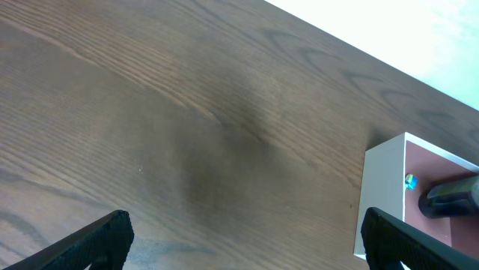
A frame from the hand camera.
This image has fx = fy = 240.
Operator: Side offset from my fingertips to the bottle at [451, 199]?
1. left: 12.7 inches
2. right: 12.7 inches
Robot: 2
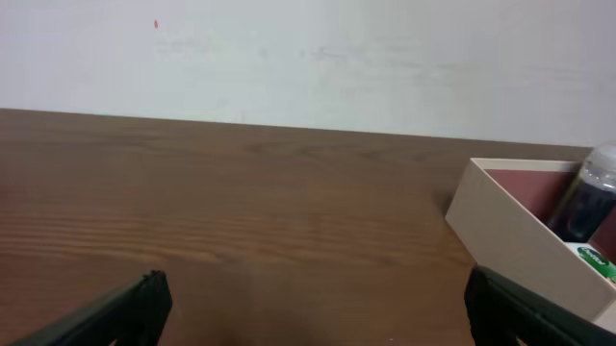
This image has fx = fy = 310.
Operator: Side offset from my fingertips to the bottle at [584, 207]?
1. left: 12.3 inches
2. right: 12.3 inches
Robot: 2
